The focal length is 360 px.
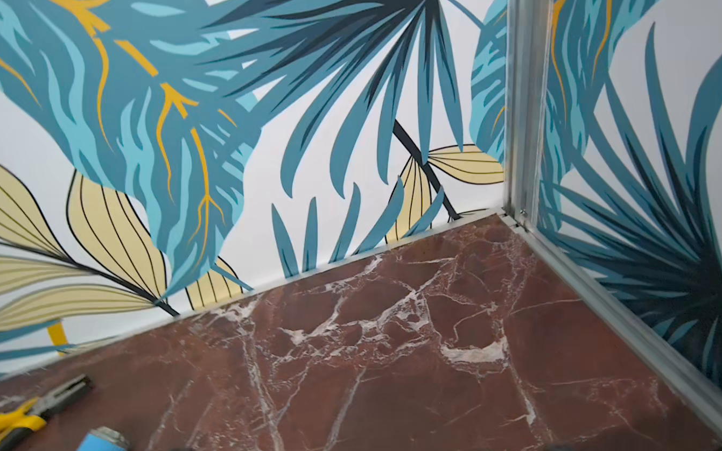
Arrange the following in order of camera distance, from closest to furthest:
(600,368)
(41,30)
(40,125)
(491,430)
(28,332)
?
(491,430)
(600,368)
(41,30)
(40,125)
(28,332)

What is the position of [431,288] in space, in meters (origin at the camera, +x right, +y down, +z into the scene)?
(0.085, 0.072, 0.430)

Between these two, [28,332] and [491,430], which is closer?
[491,430]

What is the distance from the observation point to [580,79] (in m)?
0.40

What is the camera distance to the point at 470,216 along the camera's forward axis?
544 mm

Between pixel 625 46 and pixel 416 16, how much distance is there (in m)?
0.21

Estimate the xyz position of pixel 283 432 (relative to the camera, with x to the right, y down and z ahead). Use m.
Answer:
(-0.073, 0.182, 0.326)

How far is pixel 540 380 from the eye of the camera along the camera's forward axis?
31.3 centimetres

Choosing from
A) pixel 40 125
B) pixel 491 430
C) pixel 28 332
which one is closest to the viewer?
pixel 491 430

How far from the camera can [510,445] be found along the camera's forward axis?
0.904 feet

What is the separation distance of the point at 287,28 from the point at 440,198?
0.928 ft

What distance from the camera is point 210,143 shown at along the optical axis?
43.4cm

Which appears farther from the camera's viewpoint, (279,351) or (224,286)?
(224,286)

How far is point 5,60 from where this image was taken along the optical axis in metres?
0.36

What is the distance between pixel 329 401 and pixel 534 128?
403 mm

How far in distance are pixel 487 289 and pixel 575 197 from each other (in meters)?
0.16

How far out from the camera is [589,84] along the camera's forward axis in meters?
0.38

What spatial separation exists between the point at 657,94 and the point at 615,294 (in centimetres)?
21.7

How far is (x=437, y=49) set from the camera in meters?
0.44

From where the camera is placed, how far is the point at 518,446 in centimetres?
27.3

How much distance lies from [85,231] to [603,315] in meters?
0.59

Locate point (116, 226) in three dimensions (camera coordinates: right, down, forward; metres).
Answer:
(-0.301, 0.003, 0.452)

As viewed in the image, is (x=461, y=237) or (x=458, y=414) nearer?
(x=458, y=414)
